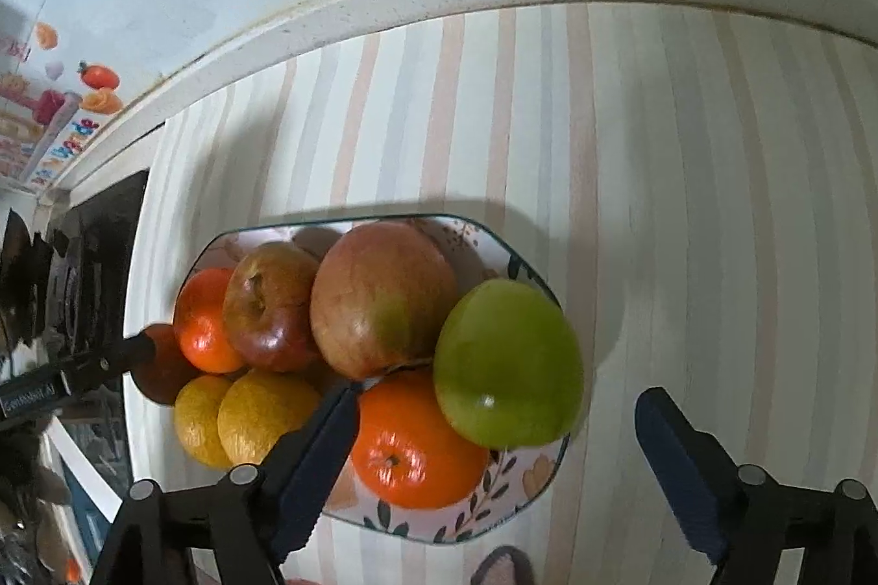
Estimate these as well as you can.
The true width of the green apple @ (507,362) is 50 mm.
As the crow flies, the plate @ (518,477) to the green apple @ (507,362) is 73 mm.
